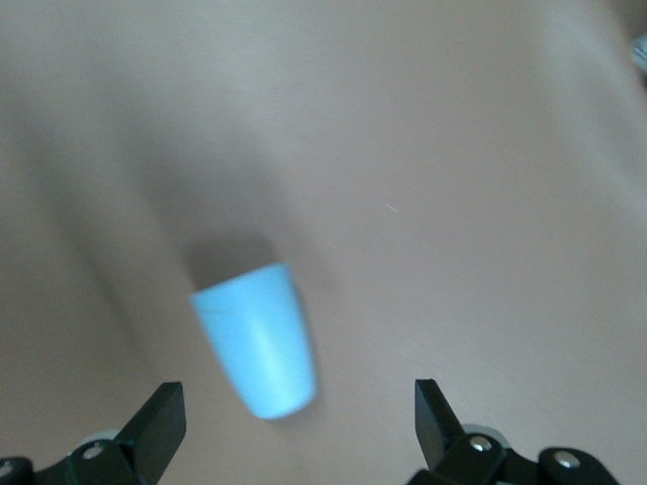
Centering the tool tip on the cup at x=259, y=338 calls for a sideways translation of 3.8 cm left.
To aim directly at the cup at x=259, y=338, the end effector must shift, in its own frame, down.
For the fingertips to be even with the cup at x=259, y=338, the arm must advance 12.5 cm.
